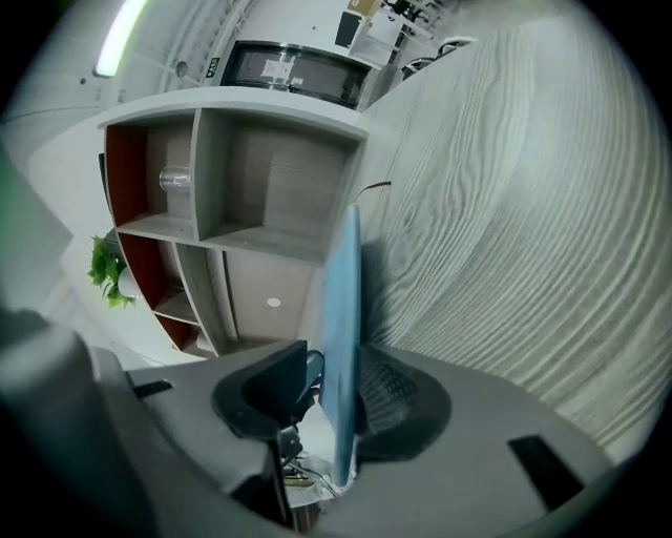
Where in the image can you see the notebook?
(341,305)

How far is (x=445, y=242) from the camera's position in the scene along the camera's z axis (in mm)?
72

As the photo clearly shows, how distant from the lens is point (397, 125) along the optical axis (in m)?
0.128

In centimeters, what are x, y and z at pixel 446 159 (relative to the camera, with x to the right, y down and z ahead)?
(6.7, -6.3, 7.3)

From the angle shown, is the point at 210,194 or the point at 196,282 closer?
the point at 210,194

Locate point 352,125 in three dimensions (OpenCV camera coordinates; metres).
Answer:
(0.028, -0.216, 0.200)

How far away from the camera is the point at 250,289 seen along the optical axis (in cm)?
52.0

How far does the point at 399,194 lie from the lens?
118mm

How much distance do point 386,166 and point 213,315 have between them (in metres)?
0.669

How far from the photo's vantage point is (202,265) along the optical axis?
0.382 metres

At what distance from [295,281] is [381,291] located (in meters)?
0.439

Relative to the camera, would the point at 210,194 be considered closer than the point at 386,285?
No

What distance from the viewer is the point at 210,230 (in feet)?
0.969

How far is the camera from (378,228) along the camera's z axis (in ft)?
0.471

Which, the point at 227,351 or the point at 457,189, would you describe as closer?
the point at 457,189

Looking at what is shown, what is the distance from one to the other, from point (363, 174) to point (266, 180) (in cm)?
25.6

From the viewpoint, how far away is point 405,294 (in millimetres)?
95
